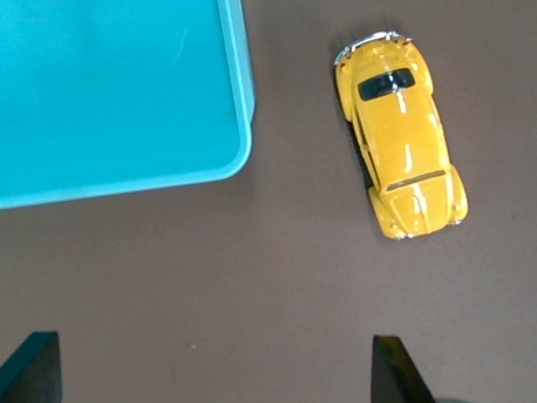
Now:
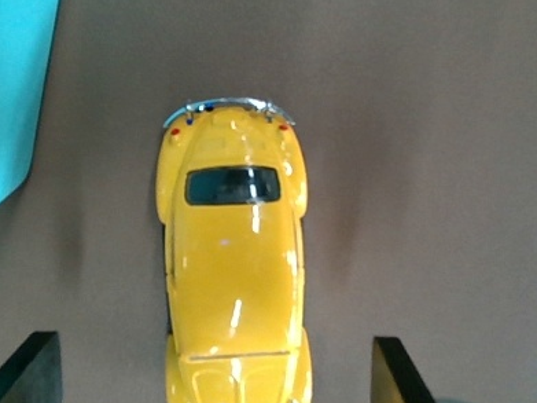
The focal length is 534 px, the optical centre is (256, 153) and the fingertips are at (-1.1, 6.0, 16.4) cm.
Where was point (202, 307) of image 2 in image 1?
[387, 155]
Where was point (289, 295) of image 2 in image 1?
[435, 138]
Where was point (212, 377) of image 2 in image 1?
[402, 199]
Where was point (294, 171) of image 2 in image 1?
[419, 67]
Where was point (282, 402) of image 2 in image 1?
[449, 206]
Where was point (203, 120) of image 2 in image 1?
[357, 53]
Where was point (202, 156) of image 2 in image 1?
[362, 73]
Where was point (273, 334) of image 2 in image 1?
[432, 163]
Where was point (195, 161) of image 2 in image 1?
[359, 77]
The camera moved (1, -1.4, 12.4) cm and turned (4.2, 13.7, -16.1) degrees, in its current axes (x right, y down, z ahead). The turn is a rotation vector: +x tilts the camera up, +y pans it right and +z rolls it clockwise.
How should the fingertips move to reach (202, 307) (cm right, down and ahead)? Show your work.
Match in image 1: (387, 155)
Lens distortion: small
Without the rotation = (387, 155) rotated by (-4.2, -13.7, 16.1) degrees = (248, 211)
Parallax in y = 211 - 307 = -96 px
Pixels from centre = 211 - 153 = 58 px
Depth = (focal length × move down - pixels from centre × move ahead) / parallax = (534 × (-1.4) - 58 × 12.4) / (-96) = (-747.6 - 719.2) / (-96) = -1466.8 / (-96) = 15.3 cm
Right of the camera = (x - centre x) × depth / focal length = (202 - 256) × 15.3 / 534 = -1.5 cm
Down from the camera = (y - centre y) × depth / focal length = (307 - 153) × 15.3 / 534 = 4.4 cm
From the fingertips = (right, down, depth) - fingertips = (-1.5, 4.4, 15.3) - (-1.1, 6.0, 16.4) = (-0.4, -1.6, -1.1) cm
Between the fingers? maybe
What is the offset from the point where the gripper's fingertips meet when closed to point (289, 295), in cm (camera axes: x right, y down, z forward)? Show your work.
Match in image 1: (435, 138)
Lens distortion: small
Without the rotation = (435, 138) rotated by (-4.2, -13.7, 16.1) degrees = (295, 207)
Parallax in y = 207 - 295 = -88 px
Pixels from centre = 207 - 153 = 54 px
Depth = (focal length × move down - pixels from centre × move ahead) / parallax = (534 × (-1.4) - 54 × 12.4) / (-88) = (-747.6 - 669.6) / (-88) = -1417.2 / (-88) = 16.1 cm
Right of the camera = (x - centre x) × depth / focal length = (289 - 256) × 16.1 / 534 = 1.0 cm
Down from the camera = (y - centre y) × depth / focal length = (295 - 153) × 16.1 / 534 = 4.3 cm
From the fingertips = (right, down, depth) - fingertips = (1.0, 4.3, 16.1) - (-1.1, 6.0, 16.4) = (2.1, -1.7, -0.3) cm
Between the fingers? maybe
